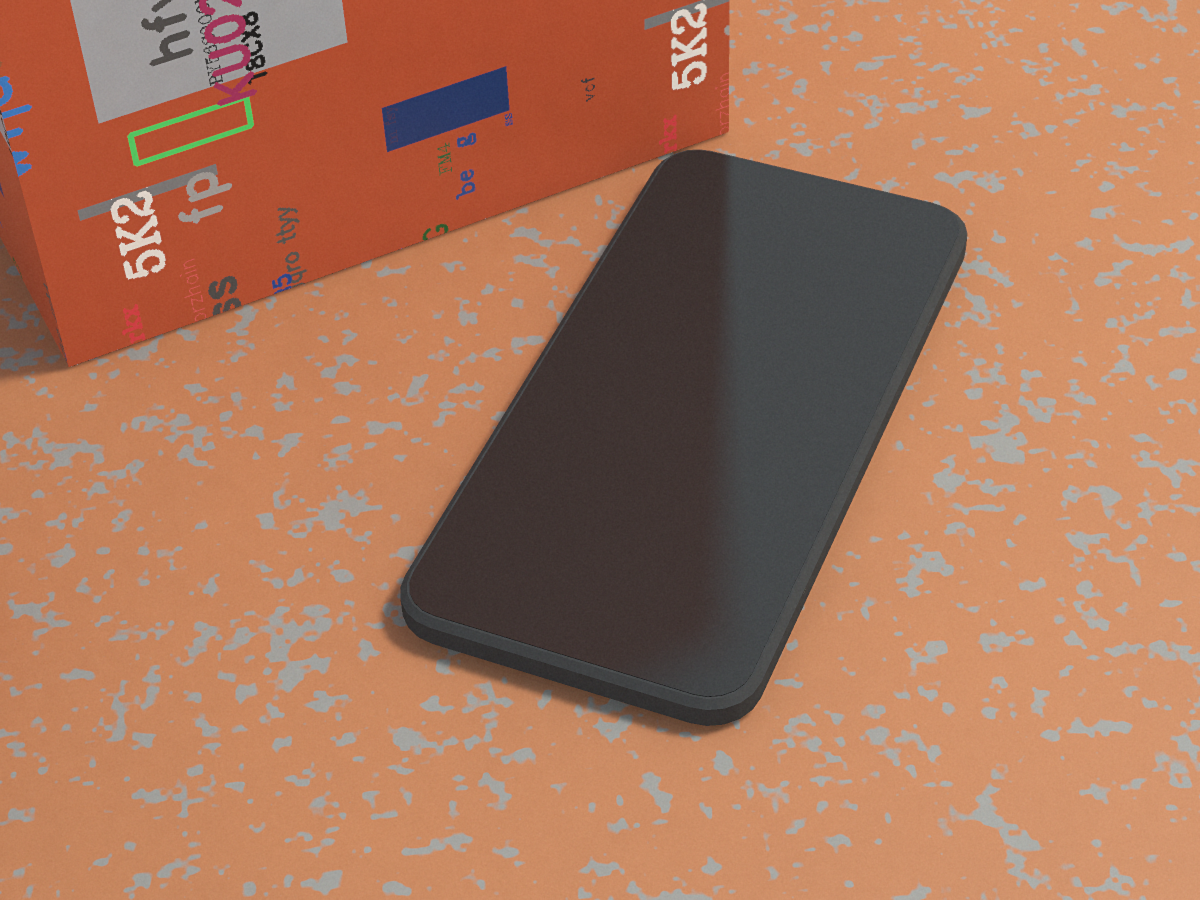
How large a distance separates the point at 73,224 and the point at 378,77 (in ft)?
0.243

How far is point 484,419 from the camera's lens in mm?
534

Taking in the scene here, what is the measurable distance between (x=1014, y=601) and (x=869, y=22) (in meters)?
0.198

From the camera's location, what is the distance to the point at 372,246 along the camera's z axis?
0.569 meters

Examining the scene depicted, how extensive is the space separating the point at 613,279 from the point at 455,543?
8.6 centimetres

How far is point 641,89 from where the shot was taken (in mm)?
577

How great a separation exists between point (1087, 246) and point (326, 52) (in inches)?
7.16

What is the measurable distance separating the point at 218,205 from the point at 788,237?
0.130m

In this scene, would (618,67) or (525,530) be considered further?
(618,67)

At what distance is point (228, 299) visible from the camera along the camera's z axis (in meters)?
0.558

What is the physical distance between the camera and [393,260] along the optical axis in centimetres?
57.2

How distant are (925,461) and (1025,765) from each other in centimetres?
8.2

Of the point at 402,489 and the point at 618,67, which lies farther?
the point at 618,67

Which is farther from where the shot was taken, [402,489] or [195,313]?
[195,313]

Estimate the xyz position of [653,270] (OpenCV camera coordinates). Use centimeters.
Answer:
(1.2, -4.1, 55.4)

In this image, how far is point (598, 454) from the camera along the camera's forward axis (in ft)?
1.687

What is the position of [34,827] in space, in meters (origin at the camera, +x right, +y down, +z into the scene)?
(-0.108, 0.072, 0.462)

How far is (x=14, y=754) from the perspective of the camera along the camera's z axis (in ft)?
1.556

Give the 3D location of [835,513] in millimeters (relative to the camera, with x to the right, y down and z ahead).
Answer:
(49, 13, 502)

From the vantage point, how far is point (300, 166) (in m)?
0.543

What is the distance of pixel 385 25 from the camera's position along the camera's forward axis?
529 millimetres
